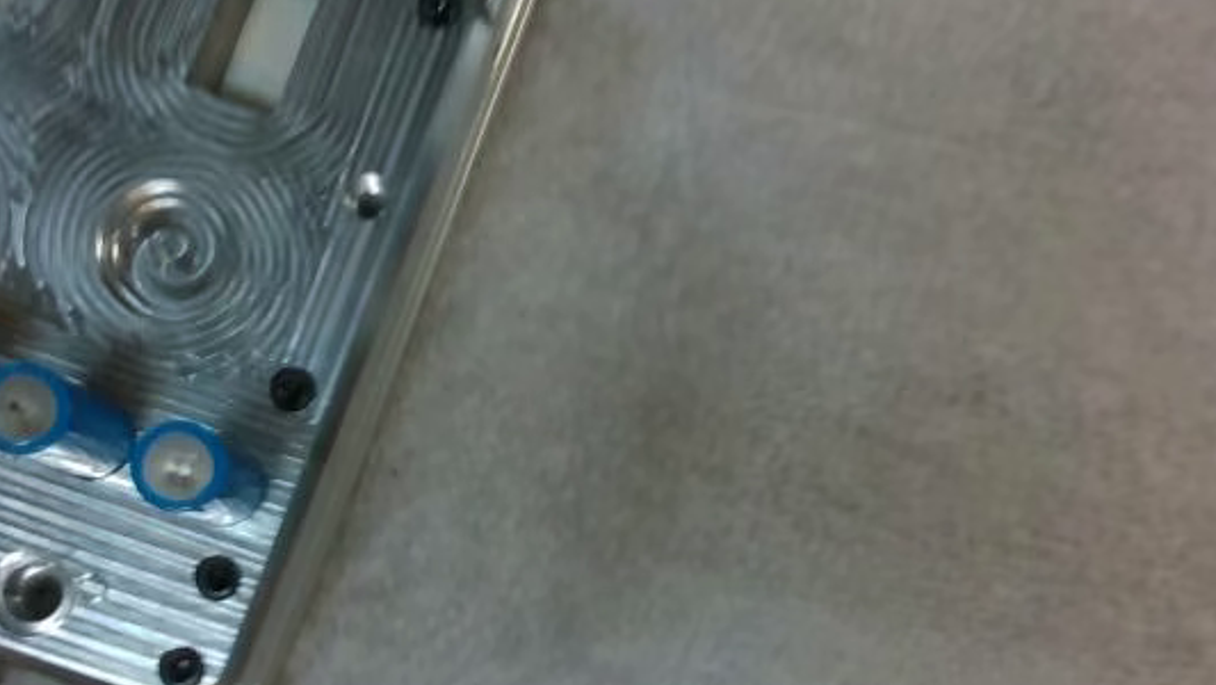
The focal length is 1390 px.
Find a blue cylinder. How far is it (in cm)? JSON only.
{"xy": [33, 414], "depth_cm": 27.1}
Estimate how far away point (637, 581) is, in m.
0.384
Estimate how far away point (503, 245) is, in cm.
38.4
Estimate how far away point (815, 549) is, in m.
0.388
